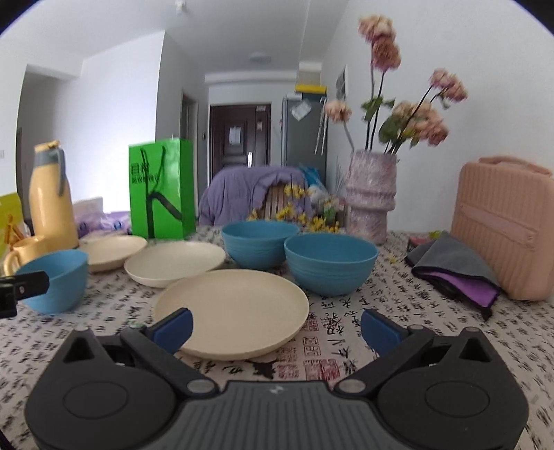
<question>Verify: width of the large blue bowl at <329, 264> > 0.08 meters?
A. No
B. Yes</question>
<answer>B</answer>
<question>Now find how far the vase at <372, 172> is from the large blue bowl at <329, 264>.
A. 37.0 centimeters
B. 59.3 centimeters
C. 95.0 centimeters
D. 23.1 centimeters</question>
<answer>A</answer>
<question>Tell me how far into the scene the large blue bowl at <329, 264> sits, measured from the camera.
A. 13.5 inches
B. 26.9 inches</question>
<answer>A</answer>
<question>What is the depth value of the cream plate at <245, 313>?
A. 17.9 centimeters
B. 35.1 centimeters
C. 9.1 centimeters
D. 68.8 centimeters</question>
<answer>B</answer>
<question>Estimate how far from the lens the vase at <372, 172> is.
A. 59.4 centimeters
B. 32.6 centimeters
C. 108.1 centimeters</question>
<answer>A</answer>
